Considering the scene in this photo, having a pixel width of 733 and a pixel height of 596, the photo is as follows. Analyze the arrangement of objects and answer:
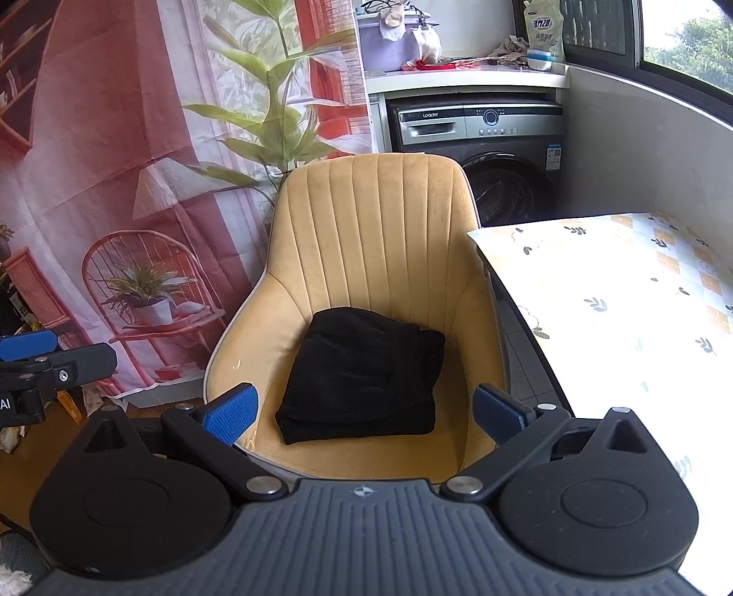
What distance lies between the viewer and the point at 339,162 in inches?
26.14

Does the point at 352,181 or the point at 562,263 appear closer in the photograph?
the point at 562,263

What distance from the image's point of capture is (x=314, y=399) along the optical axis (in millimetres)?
603

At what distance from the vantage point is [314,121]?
0.631 meters

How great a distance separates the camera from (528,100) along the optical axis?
2.816ft

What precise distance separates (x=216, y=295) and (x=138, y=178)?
14.99 inches

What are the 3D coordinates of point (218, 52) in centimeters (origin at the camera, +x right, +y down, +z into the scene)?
(-27.9, -48.9, 48.2)

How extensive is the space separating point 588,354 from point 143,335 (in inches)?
42.65

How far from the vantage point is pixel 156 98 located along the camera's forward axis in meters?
0.503

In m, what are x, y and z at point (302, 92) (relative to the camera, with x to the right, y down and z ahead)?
(-0.120, -0.426, 0.585)

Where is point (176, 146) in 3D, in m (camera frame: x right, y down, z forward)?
(-0.388, -0.332, 0.582)

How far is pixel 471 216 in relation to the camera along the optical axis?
2.031 ft

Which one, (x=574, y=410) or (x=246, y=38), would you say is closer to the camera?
(x=574, y=410)

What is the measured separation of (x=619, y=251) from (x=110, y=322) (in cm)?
126.9

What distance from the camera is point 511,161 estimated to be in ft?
3.049

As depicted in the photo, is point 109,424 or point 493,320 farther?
point 493,320

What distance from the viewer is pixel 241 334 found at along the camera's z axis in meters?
0.656

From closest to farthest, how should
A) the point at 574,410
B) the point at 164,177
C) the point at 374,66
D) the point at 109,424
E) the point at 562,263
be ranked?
the point at 109,424, the point at 574,410, the point at 562,263, the point at 164,177, the point at 374,66

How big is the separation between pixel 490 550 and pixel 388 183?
660 millimetres

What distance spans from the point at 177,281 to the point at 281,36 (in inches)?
25.27

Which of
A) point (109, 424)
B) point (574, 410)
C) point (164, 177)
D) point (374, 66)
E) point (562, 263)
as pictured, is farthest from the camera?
point (374, 66)

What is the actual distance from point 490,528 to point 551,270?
0.507 m

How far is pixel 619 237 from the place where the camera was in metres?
0.508
